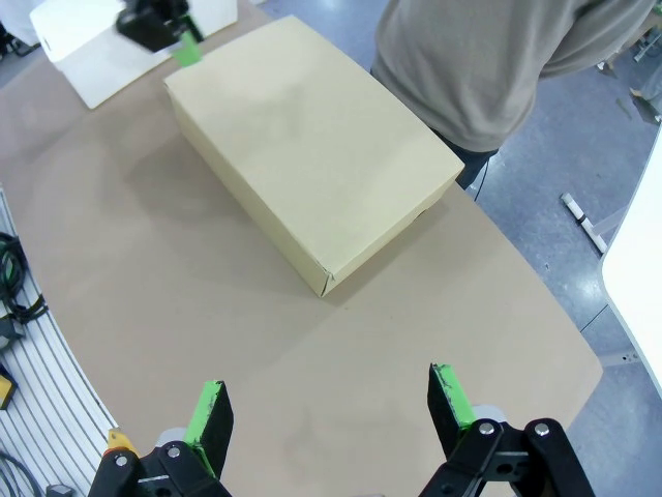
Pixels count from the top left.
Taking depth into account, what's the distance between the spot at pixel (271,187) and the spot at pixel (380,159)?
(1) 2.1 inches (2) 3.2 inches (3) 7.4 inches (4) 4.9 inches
(4)
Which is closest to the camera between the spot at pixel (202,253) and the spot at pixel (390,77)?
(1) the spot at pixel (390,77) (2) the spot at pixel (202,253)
(2)
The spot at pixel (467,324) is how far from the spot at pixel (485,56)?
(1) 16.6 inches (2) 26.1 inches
(1)
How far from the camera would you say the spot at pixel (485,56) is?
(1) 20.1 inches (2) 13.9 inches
(1)
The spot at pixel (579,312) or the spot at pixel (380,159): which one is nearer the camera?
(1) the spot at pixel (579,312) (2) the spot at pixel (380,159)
(2)
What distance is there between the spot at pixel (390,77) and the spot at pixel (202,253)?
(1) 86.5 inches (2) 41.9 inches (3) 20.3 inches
(3)
